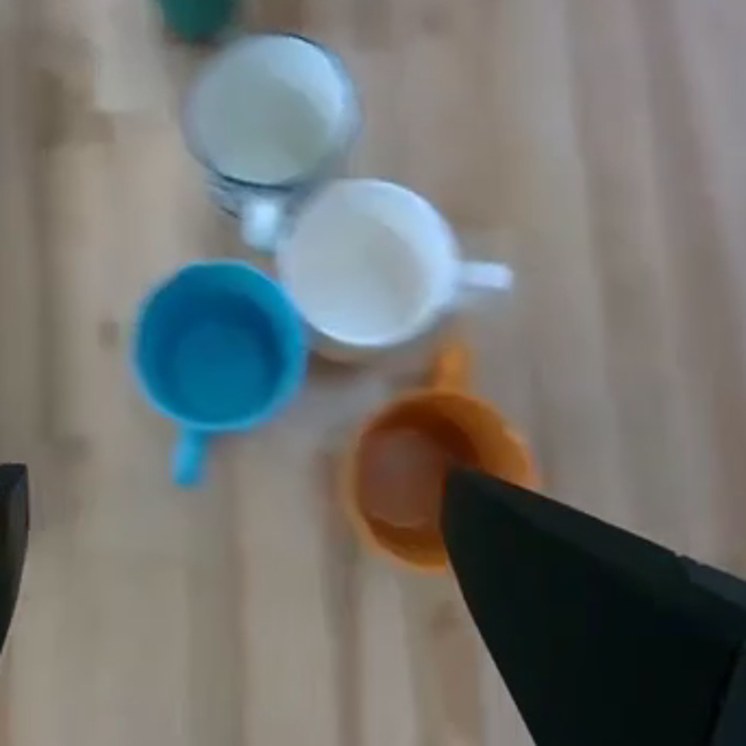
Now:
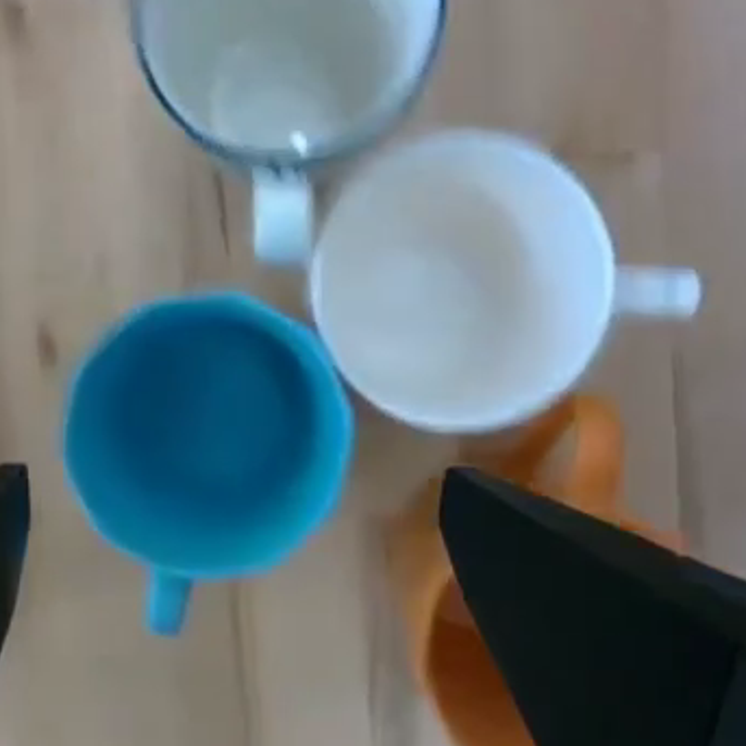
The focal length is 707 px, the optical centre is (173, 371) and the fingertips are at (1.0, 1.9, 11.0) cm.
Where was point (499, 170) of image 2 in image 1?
[386, 201]
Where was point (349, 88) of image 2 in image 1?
[299, 148]
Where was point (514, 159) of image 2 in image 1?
[393, 193]
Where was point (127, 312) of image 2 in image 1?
[168, 275]
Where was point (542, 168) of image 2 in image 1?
[409, 198]
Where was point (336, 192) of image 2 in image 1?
[298, 213]
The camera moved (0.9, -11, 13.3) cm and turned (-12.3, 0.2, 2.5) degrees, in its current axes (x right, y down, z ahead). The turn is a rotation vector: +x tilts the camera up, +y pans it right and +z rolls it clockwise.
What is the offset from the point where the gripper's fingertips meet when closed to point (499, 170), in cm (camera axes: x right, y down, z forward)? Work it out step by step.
Same point in image 1: (386, 201)
Lens distortion: small
Corrected for the turn = (386, 201) rotated by (12.3, -0.2, -2.5) degrees = (389, 19)
Parallax in y = 19 - 170 = -151 px
Pixels from centre = 19 - 371 = -352 px
Depth = (focal length · move down - pixels from centre · move ahead) / parallax = (707 · (-11) - (-352) · 13.3) / (-151) = (-7777 - (-4681.6)) / (-151) = -3095.4 / (-151) = 20.5 cm
Right of the camera = (x - centre x) · depth / focal length = (499 - 173) · 20.5 / 707 = 9.5 cm
Down from the camera = (y - centre y) · depth / focal length = (170 - 371) · 20.5 / 707 = -5.8 cm
From the fingertips = (right, down, depth) - fingertips = (9.5, -5.8, 20.5) - (1.0, 1.9, 11.0) = (8.5, -7.7, 9.5) cm
If I closed now, would that point be between the fingertips? no
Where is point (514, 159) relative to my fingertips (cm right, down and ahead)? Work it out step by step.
Same point in image 1: (393, 193)
Lens distortion: small
Corrected for the turn = (393, 193) rotated by (12.3, -0.2, -2.5) degrees = (397, 9)
Parallax in y = 9 - 159 = -150 px
Pixels from centre = 9 - 371 = -362 px
Depth = (focal length · move down - pixels from centre · move ahead) / parallax = (707 · (-11) - (-362) · 13.3) / (-150) = (-7777 - (-4814.6)) / (-150) = -2962.4 / (-150) = 19.7 cm
Right of the camera ≈ 9.7 cm
Down from the camera ≈ -6.0 cm
From the fingertips = (right, down, depth) - fingertips = (9.7, -6.0, 19.7) - (1.0, 1.9, 11.0) = (8.7, -7.9, 8.7) cm
If I closed now, would that point be between the fingertips? no
